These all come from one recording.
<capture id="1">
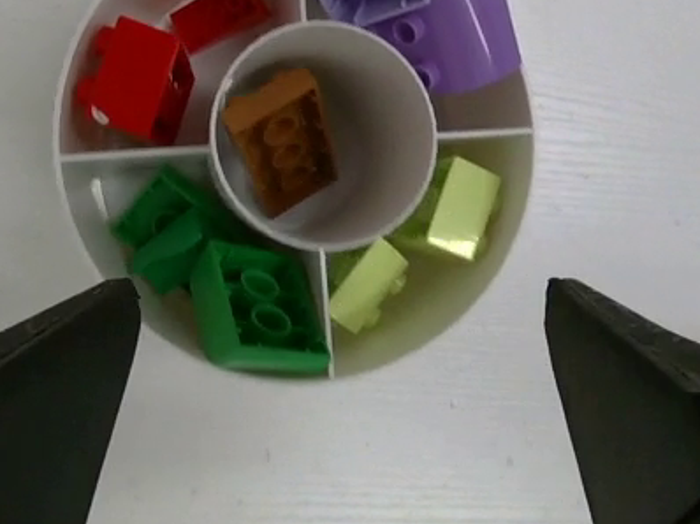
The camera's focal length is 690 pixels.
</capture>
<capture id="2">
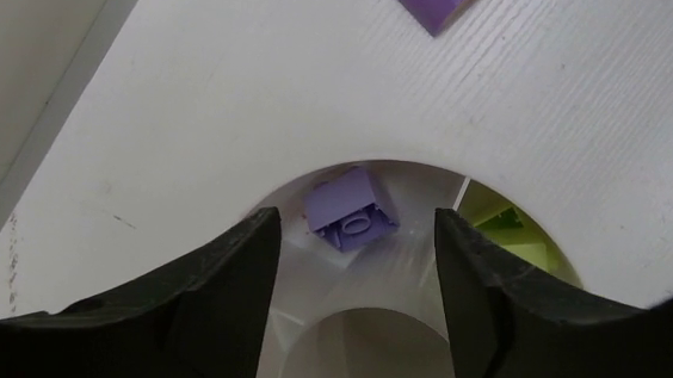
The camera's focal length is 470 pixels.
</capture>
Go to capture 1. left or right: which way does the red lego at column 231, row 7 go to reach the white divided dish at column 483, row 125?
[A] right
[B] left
[A] right
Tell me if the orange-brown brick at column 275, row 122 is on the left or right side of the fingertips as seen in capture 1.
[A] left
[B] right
[A] left
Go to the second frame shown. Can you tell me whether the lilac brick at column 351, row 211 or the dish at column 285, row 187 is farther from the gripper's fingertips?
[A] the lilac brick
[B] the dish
[B] the dish
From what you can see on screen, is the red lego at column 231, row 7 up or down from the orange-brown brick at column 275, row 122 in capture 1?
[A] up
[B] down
[A] up
